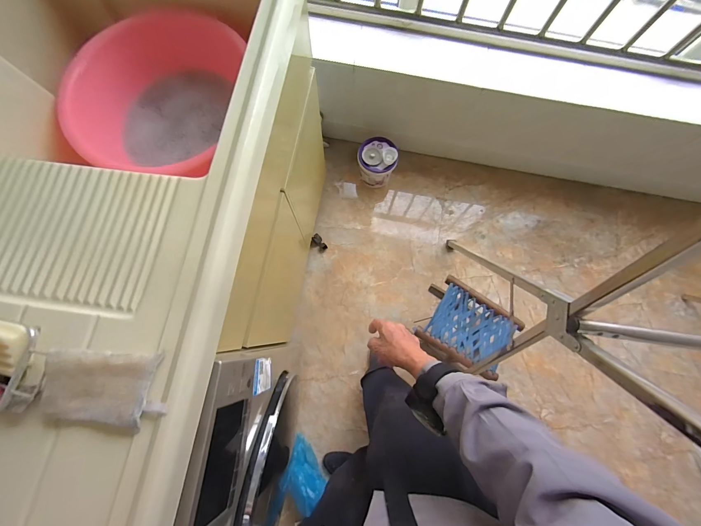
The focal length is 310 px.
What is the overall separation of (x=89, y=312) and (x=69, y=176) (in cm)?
21.7

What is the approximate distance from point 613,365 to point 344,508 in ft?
1.43

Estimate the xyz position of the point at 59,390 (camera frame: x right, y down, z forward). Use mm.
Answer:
(-339, 149, 360)

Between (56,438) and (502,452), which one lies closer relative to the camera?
(502,452)

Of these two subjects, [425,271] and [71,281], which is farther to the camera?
[425,271]

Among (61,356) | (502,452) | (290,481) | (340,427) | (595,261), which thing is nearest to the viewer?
(502,452)

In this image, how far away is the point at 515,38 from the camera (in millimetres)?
913

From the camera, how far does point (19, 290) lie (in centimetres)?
42.2

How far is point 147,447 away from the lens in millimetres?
362

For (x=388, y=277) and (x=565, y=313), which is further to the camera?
(x=388, y=277)

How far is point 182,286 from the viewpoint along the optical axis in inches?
16.24

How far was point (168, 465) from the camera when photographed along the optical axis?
356 millimetres

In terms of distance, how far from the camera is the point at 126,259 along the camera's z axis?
430 mm

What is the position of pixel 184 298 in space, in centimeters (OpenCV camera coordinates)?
(-21.9, 4.7, 40.8)

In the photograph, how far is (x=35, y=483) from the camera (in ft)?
1.15

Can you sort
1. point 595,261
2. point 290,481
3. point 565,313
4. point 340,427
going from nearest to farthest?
point 565,313 → point 290,481 → point 340,427 → point 595,261

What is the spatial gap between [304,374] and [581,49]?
1.39 meters

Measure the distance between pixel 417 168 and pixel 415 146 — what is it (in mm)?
97

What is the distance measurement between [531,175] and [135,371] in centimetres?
156.2

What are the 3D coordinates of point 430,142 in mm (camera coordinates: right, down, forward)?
(345, -520, 1338)

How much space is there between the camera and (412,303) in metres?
1.27

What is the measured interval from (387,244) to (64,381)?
1.11 m

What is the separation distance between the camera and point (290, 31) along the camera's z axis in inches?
20.37
